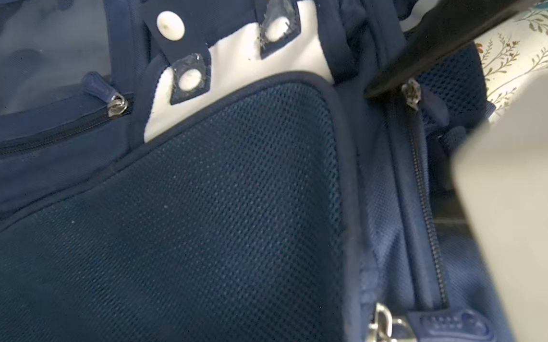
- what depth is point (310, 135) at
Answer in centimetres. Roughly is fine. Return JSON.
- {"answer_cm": 12}
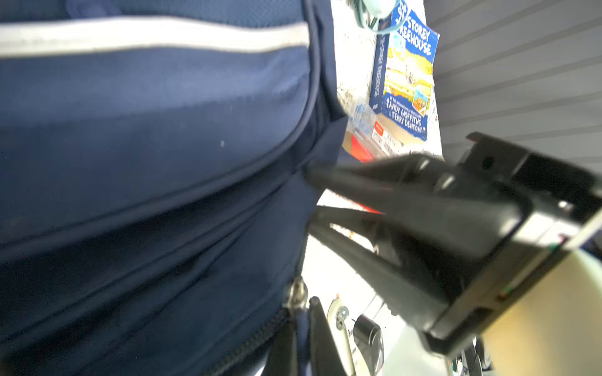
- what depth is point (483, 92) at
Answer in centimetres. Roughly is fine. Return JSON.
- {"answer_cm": 49}
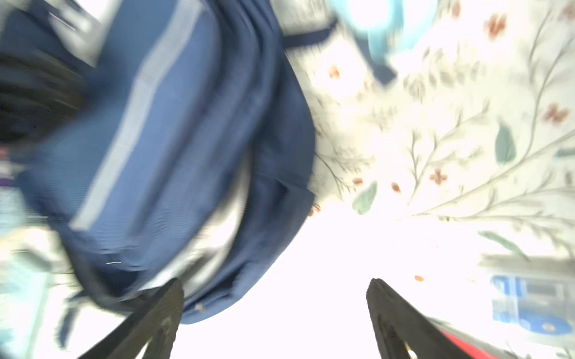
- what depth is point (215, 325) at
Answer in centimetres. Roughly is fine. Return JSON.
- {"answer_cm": 21}
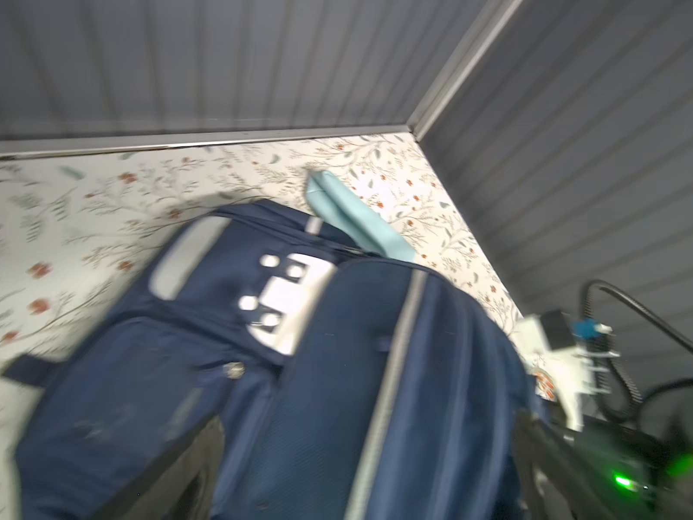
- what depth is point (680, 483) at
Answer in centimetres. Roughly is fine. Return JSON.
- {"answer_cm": 17}
